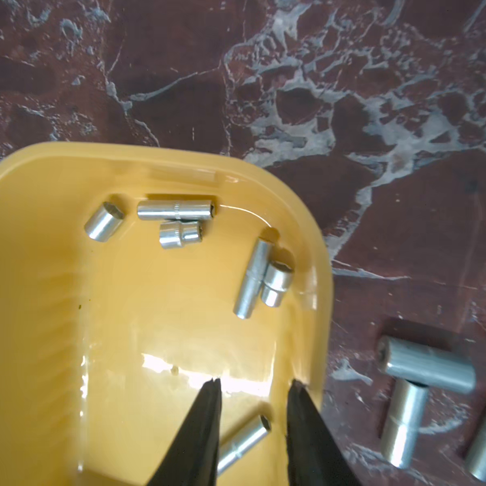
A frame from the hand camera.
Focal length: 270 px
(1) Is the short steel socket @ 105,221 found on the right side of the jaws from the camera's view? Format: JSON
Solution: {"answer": false}
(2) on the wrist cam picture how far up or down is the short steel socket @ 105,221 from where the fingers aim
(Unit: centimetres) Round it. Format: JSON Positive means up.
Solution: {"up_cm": 2}
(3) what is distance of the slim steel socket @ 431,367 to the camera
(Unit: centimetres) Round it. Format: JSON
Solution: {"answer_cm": 15}
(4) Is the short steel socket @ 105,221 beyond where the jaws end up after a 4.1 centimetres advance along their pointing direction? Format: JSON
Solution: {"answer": true}
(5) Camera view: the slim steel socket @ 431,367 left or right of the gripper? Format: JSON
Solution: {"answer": "right"}
